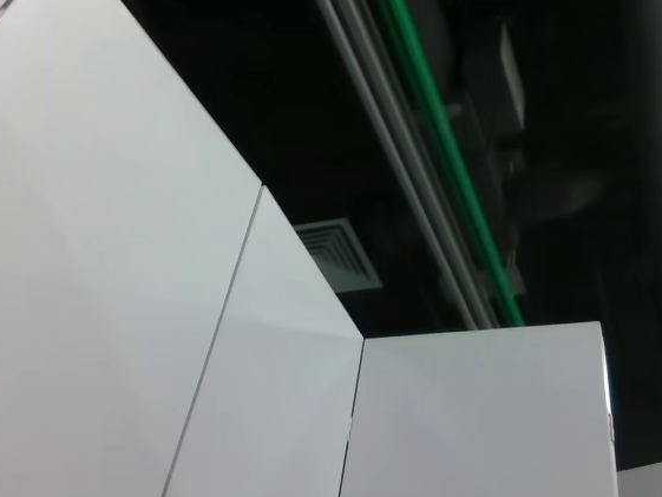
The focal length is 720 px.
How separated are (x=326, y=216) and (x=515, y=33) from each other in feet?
3.350

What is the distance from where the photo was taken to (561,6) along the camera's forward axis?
8.501ft

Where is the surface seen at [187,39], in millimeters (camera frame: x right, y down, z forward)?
(-566, -823, 2830)

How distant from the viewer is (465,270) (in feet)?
9.381

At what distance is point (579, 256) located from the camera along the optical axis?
11.932 ft

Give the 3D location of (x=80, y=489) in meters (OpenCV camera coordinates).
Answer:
(-0.218, 0.210, 0.628)

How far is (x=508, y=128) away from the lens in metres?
2.587

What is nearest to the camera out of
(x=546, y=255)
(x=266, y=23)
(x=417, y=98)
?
(x=417, y=98)

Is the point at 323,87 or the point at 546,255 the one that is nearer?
the point at 323,87

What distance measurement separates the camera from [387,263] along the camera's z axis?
315.0 centimetres

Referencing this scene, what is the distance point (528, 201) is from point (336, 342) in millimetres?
1930

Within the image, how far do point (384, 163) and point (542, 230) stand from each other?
3.096 ft

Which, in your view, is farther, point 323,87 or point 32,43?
point 323,87

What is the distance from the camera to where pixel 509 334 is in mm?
1143

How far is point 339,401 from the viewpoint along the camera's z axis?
44.18 inches

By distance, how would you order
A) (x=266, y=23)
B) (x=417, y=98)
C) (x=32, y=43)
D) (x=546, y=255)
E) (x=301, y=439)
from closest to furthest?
(x=32, y=43), (x=301, y=439), (x=417, y=98), (x=266, y=23), (x=546, y=255)

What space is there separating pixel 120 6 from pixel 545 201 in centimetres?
236.2

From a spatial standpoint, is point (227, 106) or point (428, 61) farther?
point (227, 106)

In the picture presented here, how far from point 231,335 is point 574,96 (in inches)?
93.02

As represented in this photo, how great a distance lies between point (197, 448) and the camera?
780mm

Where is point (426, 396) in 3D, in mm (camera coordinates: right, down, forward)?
(149, 230, 1126)

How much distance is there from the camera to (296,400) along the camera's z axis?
0.999m

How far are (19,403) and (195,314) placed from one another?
251 mm
